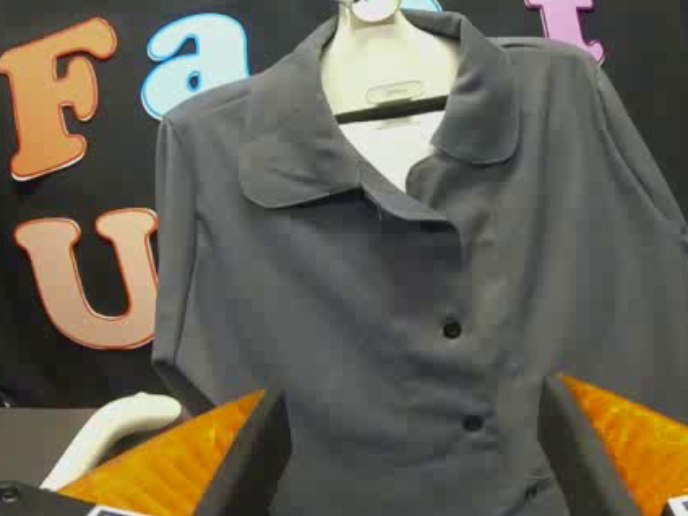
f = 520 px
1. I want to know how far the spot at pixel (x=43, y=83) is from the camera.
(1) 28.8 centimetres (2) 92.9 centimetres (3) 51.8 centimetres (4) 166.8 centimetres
(2)
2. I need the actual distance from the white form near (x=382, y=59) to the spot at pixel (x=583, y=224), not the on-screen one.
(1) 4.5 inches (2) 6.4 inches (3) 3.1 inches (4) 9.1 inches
(4)
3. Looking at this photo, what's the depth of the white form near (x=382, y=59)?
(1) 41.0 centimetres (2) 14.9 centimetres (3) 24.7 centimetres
(1)
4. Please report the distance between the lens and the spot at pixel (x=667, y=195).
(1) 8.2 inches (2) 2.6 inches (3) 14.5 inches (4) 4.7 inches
(3)
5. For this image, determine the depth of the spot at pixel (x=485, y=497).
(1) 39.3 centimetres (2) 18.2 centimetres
(1)
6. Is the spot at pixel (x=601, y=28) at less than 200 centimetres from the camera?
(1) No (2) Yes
(2)
